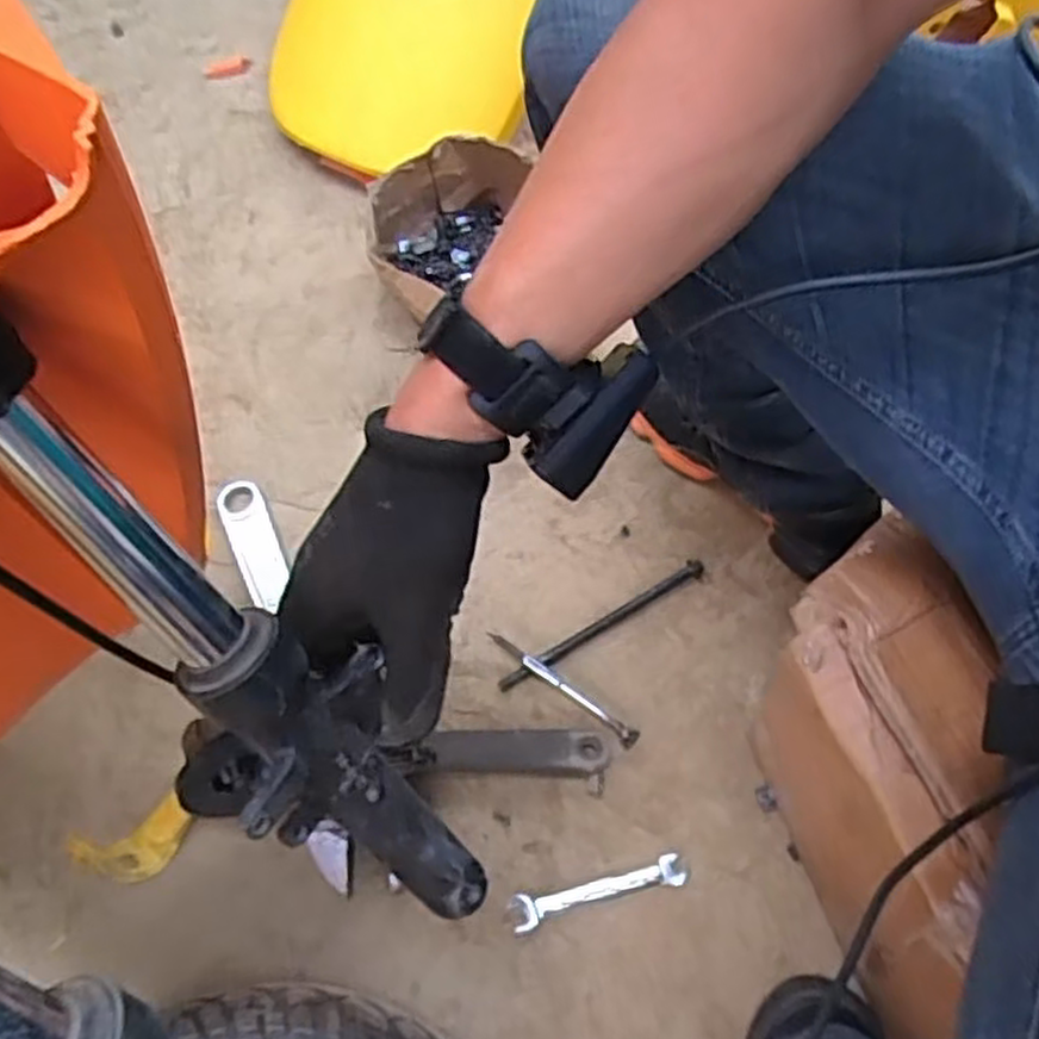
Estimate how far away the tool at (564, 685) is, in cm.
70.1
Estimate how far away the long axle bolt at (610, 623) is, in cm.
72.1
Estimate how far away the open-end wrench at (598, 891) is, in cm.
64.4
